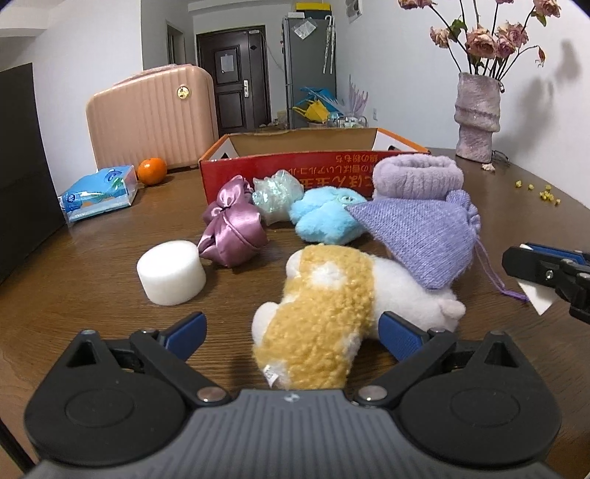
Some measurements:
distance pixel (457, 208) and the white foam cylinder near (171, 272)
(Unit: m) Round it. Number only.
0.23
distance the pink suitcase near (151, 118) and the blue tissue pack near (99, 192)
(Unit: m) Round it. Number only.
0.21
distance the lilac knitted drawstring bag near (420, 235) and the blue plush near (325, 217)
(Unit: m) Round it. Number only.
0.12
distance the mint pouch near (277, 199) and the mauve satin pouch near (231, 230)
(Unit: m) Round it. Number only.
0.08
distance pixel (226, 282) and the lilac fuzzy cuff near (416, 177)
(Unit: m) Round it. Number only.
0.19
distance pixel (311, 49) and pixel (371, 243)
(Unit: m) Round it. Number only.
3.01
